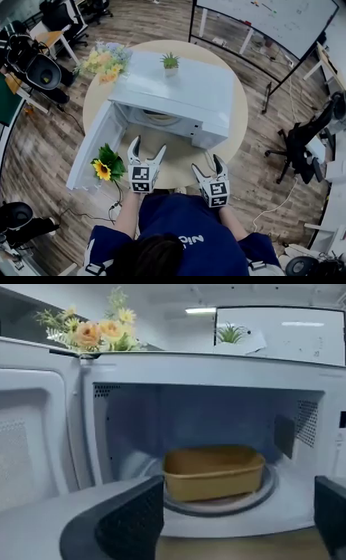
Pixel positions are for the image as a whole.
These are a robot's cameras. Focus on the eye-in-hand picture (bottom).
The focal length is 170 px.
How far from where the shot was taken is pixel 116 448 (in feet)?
0.95

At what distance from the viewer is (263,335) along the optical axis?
44.98 inches

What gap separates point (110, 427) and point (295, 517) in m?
0.29

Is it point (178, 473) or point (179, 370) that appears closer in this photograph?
point (179, 370)

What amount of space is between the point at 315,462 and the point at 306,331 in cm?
142.8

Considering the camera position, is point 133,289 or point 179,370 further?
point 133,289

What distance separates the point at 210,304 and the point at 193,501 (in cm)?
491.3

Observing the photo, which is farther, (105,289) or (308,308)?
(105,289)

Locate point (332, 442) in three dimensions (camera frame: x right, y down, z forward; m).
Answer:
(0.187, 0.033, 0.145)

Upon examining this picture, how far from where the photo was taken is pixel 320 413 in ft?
0.49

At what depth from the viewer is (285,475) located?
0.843 feet

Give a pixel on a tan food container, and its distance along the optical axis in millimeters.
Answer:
(213,473), 233 millimeters

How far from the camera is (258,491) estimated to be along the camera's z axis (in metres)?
0.24

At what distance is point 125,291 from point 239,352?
13.594 ft

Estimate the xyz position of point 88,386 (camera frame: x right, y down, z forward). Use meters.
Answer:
(-0.100, -0.039, 0.203)

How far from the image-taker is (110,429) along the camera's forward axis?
260mm

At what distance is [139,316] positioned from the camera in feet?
12.56

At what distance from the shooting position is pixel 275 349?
111.8 cm
